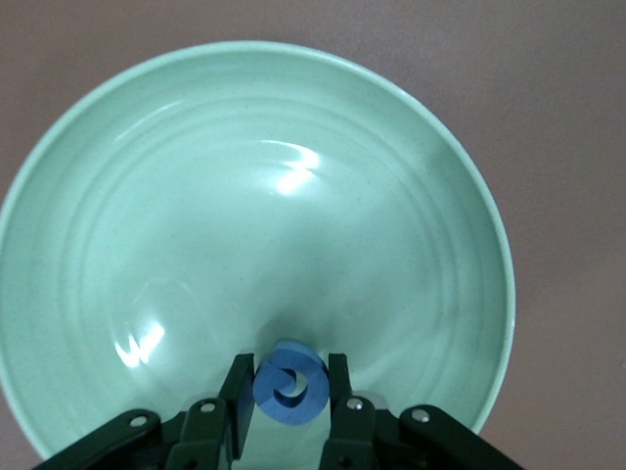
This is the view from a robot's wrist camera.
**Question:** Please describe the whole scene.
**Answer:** A round, pale green dish rests on a plain brownish surface. At the bottom of the view, two black gripper fingers hold a small blue curled piece over the dish. The dish looks otherwise empty.

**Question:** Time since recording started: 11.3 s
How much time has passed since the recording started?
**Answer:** 11.3 s

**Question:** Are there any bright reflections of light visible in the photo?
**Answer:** Yes, a few shiny glare spots.

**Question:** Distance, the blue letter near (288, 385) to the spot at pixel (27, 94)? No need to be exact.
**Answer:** about 16 cm

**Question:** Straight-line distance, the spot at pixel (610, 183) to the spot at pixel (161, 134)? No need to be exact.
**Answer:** about 19 cm

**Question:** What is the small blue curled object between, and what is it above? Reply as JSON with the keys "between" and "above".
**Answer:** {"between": "two black gripper fingers", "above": "pale green plate"}

